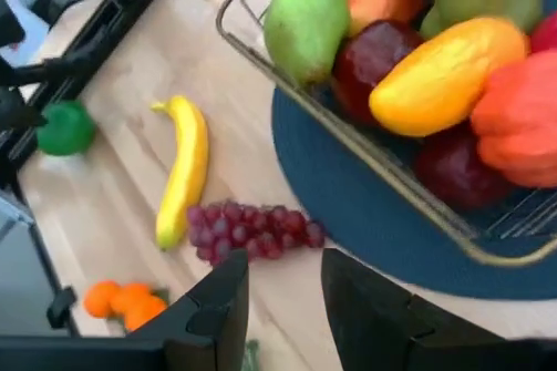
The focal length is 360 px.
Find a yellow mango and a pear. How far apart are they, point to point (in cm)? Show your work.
Yellow mango: pixel (442, 78), depth ~ 21.7 cm
Pear: pixel (303, 34), depth ~ 27.8 cm
Difference in the image plane ~ 9.3 cm
Depth difference = 27.8 - 21.7 = 6.1 cm
Straight-line distance = sqrt(difference in the image plane**2 + depth difference**2) = sqrt(9.3**2 + 6.1**2) = 11.1 cm
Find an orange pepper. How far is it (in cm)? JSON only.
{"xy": [542, 111], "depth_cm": 18.2}
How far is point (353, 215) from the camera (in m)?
0.331
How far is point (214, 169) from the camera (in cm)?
41.8
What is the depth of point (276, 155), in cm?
38.3
